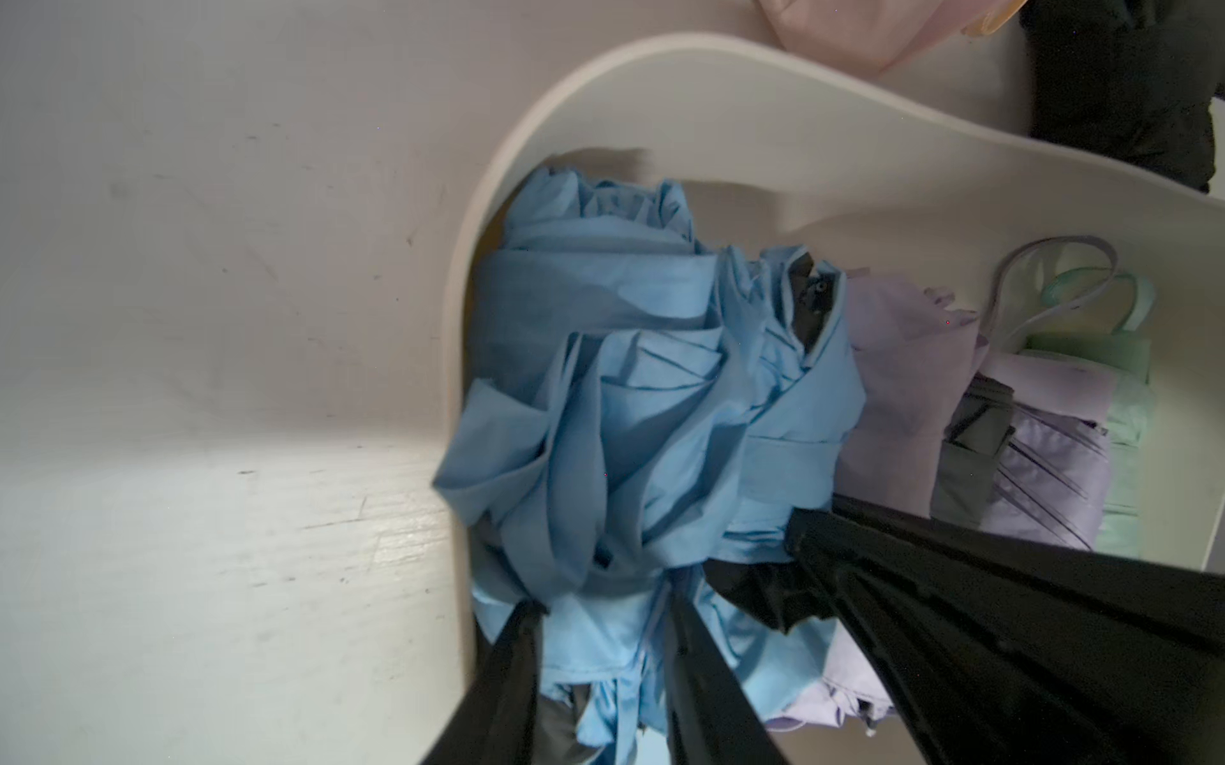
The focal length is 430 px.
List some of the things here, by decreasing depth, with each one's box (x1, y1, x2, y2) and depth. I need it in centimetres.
- lavender fabric bag: [977, 406, 1111, 550]; 19.2 cm
- light blue fabric bag: [434, 170, 864, 763]; 9.3 cm

